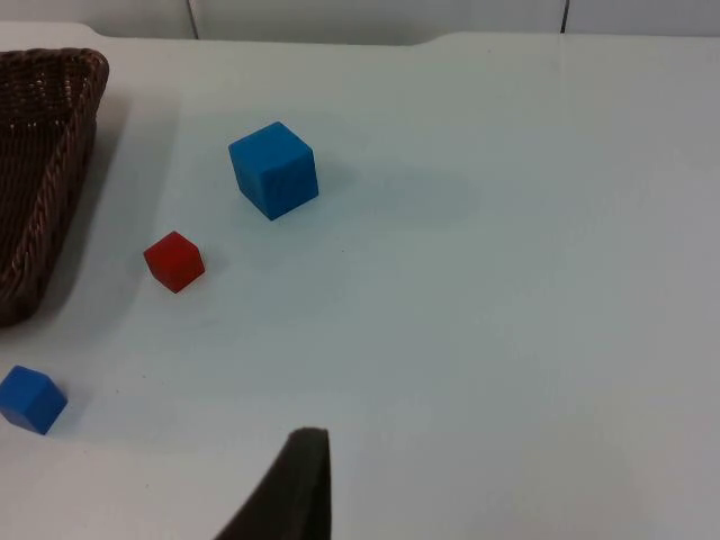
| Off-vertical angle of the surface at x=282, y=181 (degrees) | 1 |
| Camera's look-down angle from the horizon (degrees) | 48 |
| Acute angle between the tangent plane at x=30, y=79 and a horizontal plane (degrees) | 76 |
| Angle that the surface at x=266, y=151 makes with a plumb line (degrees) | 90 |
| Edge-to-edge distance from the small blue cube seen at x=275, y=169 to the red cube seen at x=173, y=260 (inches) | 2.6 |
